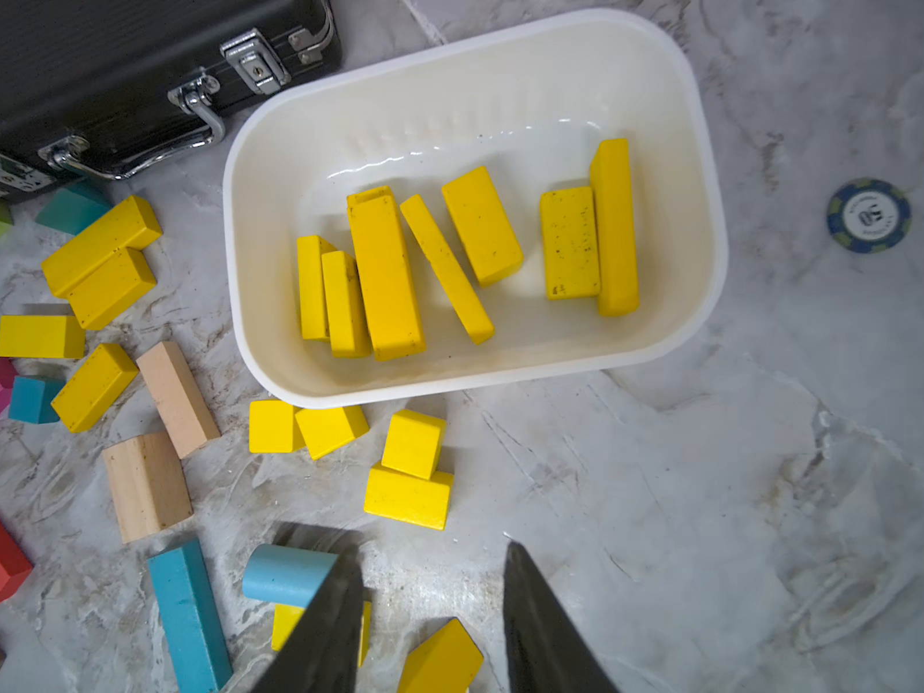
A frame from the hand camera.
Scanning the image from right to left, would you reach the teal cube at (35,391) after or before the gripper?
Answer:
after
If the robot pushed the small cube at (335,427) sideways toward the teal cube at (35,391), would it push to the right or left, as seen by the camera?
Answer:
left
